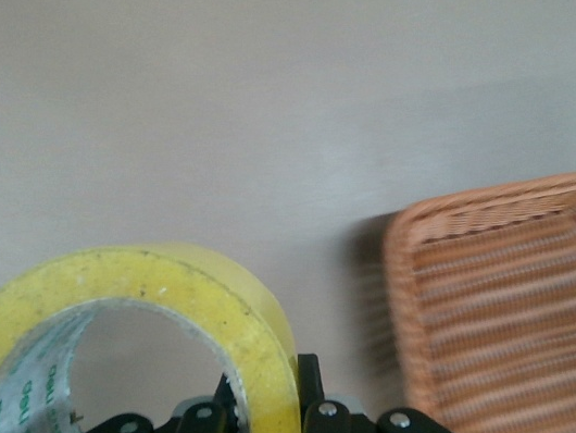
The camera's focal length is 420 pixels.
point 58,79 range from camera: 13 inches.
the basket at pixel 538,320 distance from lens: 14 inches.
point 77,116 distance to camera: 13 inches.
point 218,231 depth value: 13 inches.
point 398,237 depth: 11 inches.
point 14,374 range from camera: 5 inches.
